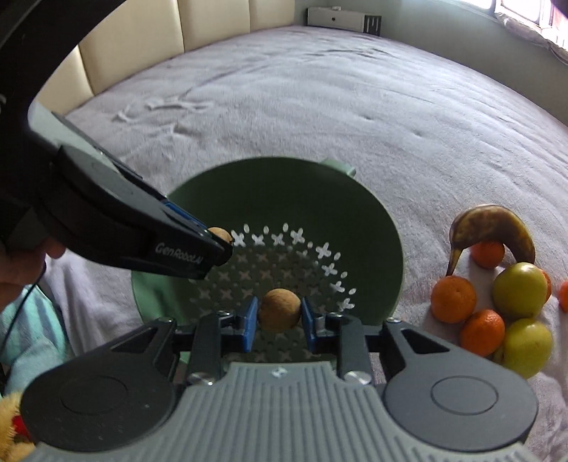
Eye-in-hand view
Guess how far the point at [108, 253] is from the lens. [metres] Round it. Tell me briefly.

Around 0.07 meters.

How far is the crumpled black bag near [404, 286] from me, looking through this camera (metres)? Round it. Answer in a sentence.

I don't see the crumpled black bag anywhere in the frame.

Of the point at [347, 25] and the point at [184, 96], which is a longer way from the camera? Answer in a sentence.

The point at [347, 25] is more distant.

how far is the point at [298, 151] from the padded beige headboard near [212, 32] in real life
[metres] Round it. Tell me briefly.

Looks like 1.11 meters.

